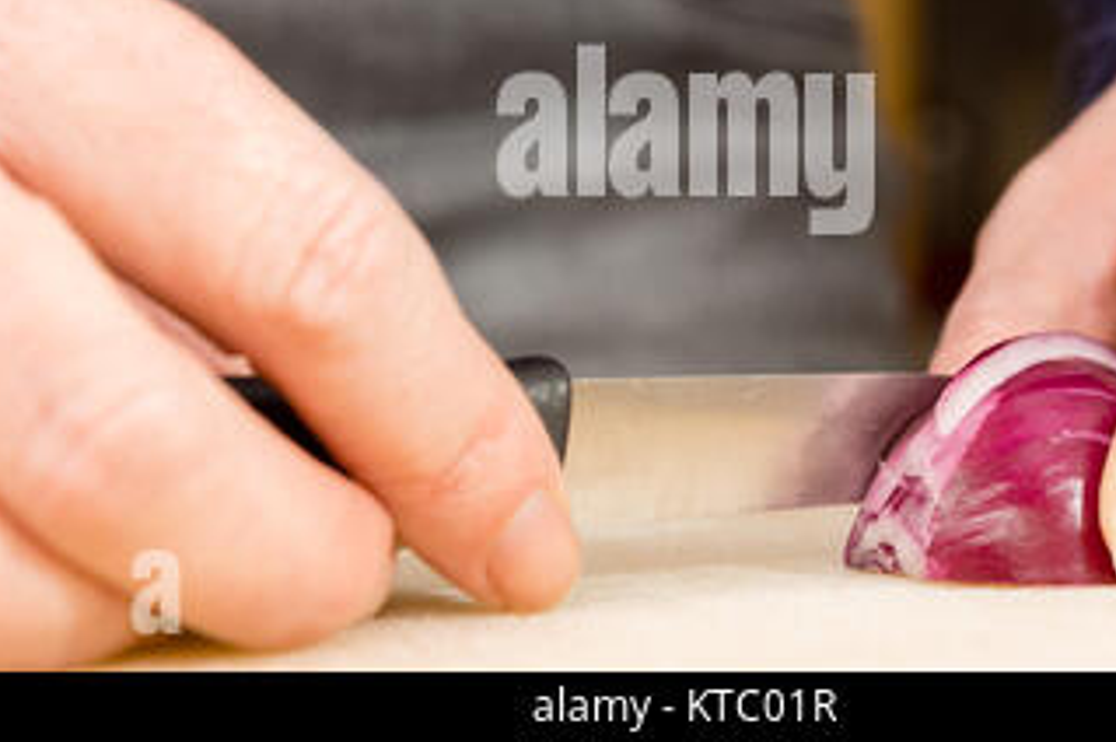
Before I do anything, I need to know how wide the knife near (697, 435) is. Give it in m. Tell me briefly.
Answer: Around 0.022m, I'd say.
